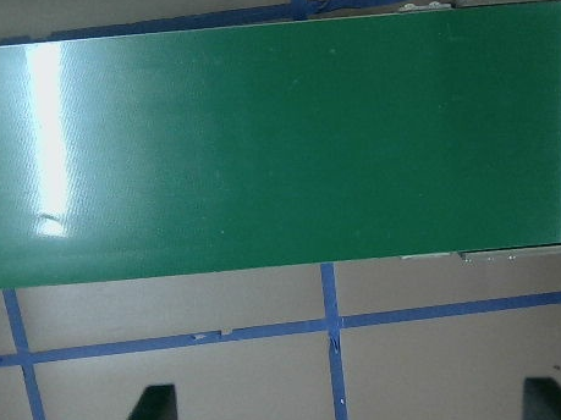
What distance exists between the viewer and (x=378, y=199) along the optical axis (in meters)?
0.353

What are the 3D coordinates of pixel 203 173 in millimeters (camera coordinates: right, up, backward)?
(-48, 22, -354)

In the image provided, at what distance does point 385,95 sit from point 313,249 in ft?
0.348

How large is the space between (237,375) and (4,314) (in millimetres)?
188

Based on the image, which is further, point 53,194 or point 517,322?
point 517,322

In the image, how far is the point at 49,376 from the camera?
46.8cm

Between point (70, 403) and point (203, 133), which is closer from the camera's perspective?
point (203, 133)

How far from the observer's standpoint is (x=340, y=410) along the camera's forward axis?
469 mm

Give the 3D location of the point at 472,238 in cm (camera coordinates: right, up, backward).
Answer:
(12.2, -1.8, -35.7)

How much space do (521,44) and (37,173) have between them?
0.997 feet

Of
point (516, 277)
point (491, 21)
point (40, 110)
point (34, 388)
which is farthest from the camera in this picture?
point (34, 388)

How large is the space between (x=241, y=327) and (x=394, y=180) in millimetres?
183

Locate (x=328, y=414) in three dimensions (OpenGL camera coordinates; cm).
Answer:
(3.9, -16.8, -47.1)

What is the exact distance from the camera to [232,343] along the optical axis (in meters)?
0.457

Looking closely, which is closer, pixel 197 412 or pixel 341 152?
pixel 341 152

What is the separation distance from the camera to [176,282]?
44.6 cm

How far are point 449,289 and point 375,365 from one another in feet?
0.279

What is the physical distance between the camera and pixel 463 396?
464 millimetres

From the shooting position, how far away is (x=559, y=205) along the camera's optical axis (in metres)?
0.351

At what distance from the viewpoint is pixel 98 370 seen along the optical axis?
0.466m

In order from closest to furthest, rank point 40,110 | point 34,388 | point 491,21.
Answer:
1. point 491,21
2. point 40,110
3. point 34,388

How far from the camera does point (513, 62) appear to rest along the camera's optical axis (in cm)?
33.1

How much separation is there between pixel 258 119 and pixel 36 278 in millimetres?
176
